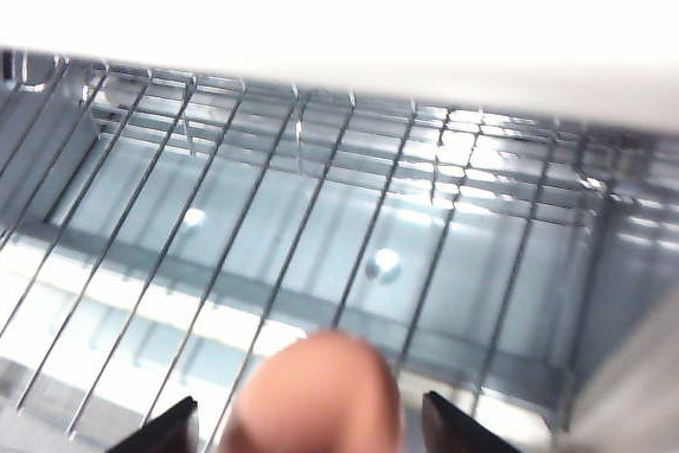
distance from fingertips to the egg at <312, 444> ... 0.6 in.
